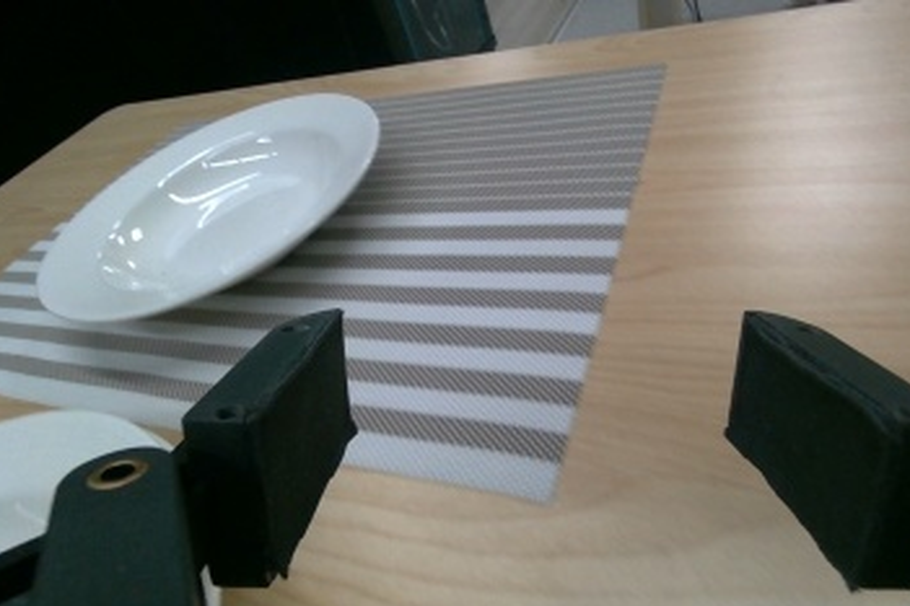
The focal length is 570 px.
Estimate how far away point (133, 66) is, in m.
1.143
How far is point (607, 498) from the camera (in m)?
0.180
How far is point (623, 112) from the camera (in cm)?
33.5
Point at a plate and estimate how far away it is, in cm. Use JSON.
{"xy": [206, 213], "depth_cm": 37.9}
